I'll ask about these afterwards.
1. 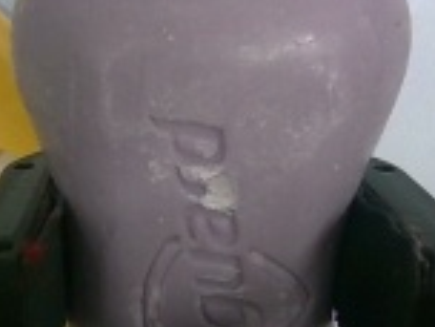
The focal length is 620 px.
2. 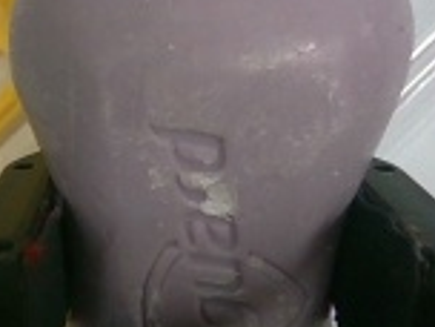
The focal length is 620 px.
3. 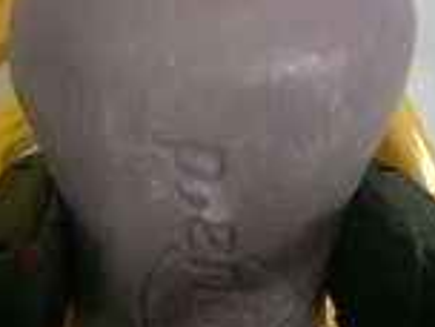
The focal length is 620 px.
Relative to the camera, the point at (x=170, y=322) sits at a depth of 8.1 cm.
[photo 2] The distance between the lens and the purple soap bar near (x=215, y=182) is 7.6 cm.
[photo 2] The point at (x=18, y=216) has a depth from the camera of 7.9 cm.
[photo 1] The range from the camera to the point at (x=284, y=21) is 6.9 cm.
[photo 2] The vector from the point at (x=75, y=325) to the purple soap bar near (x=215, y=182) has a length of 3.2 cm.
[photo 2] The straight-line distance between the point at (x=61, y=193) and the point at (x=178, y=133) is 2.2 cm.
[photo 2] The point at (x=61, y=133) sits 7.7 cm from the camera.
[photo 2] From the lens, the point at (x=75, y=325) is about 8.9 cm away.
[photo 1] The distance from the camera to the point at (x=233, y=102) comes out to 6.9 cm.
